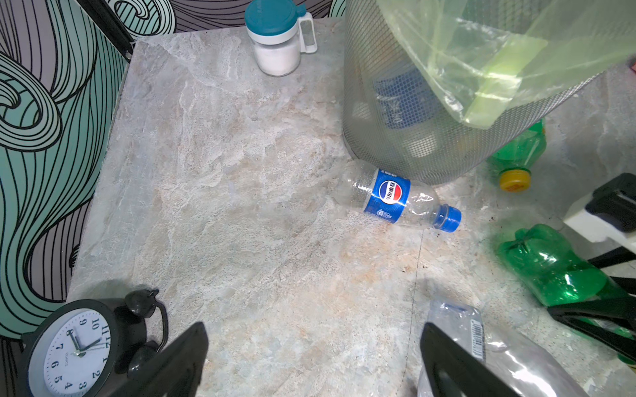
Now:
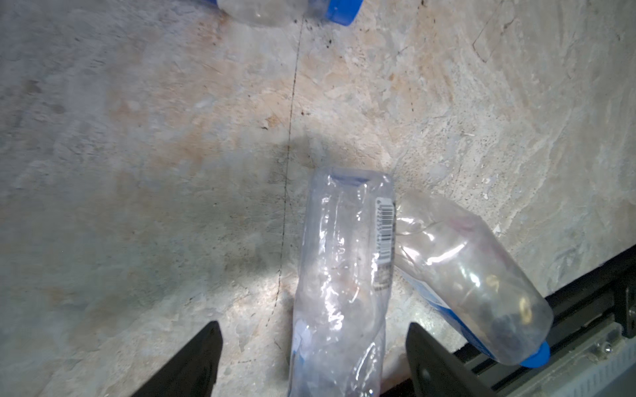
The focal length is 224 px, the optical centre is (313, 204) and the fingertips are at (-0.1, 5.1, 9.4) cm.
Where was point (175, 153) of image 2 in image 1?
[362, 276]
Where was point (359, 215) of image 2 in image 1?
[461, 326]
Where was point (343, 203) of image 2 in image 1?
[452, 319]
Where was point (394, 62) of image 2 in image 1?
[477, 246]
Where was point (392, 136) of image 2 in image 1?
[479, 287]
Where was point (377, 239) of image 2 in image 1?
[473, 343]
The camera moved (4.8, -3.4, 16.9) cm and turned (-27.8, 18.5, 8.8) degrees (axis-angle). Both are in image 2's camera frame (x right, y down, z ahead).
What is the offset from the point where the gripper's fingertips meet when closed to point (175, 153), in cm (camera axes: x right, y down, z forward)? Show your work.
Same point in image 1: (362, 276)
Lens distortion: small
Corrected for the turn = (362, 276) rotated by (27.8, -18.5, -8.8) degrees = (289, 161)
Parallax in x = 289 − 175 = 114 px
Pixels from centre = 289 − 313 = -24 px
Depth = (focal length × move right − pixels from centre × move ahead) ÷ parallax = (224 × 4.8 − (-24) × 16.9) ÷ 114 = (1075.2 − (-405.6)) ÷ 114 = 1480.8 ÷ 114 = 13.0 cm
Right of the camera ≈ -8.0 cm
Down from the camera ≈ -2.8 cm
Offset = (right, down, depth) − fingertips = (-8.0, -2.8, 13.0) − (-0.1, 5.1, 9.4) = (-7.9, -7.9, 3.6) cm
Between the fingers? no
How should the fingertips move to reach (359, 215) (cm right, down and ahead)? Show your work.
Same point in image 1: (461, 326)
Lens distortion: small, but non-square pixels can throw off triangulation
Depth by eye ≈ 11.4 cm
Right of the camera = (x − centre x) × depth ÷ focal length = (359 − 313) × 11.4 ÷ 224 = 2.3 cm
Down from the camera = (y − centre y) × depth ÷ focal length = (215 − 204) × 11.4 ÷ 224 = 0.6 cm
Offset = (right, down, depth) − fingertips = (2.3, 0.6, 11.4) − (-0.1, 5.1, 9.4) = (2.4, -4.5, 2.0) cm
Between the fingers? no
